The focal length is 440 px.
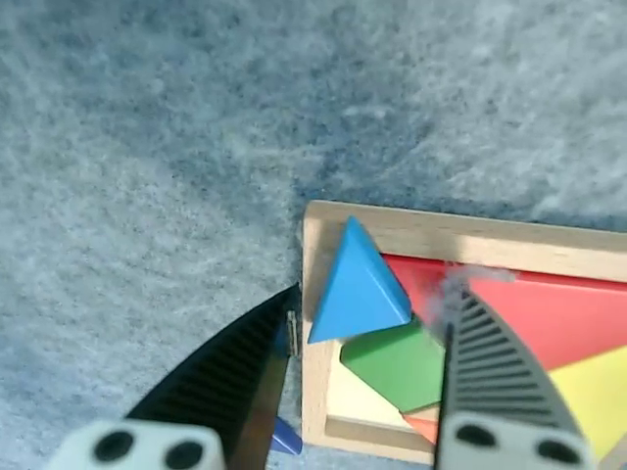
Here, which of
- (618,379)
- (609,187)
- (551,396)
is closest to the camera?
(551,396)

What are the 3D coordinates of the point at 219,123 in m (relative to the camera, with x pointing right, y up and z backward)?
(-0.024, 0.028, -0.113)

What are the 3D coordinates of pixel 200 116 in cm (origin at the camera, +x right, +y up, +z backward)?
(-2.9, 3.0, -11.2)

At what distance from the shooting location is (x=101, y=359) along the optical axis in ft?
0.62

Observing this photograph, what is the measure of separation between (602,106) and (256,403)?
0.10m

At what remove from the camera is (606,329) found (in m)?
0.12

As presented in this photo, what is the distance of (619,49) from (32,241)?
0.17 m

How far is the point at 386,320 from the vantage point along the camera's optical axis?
0.378ft

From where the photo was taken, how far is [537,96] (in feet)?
0.32

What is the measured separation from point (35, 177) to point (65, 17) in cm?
5.3

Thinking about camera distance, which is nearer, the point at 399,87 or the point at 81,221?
the point at 399,87

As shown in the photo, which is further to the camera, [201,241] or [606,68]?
[201,241]

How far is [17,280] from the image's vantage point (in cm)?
16.6

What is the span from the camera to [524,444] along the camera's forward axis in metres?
0.07

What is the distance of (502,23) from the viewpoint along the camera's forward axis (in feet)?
0.29

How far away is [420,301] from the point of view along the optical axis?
0.13 m

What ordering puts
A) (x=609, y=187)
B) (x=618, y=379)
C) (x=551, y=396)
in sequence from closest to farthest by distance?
(x=551, y=396) → (x=609, y=187) → (x=618, y=379)

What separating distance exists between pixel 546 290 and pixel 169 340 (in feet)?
0.44

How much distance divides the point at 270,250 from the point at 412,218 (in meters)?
0.04

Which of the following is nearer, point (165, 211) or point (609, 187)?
point (609, 187)

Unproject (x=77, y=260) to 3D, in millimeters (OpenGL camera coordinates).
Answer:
(-82, -9, -154)

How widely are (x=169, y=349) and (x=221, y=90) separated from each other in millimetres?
113

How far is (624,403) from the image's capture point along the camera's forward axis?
13.9 cm
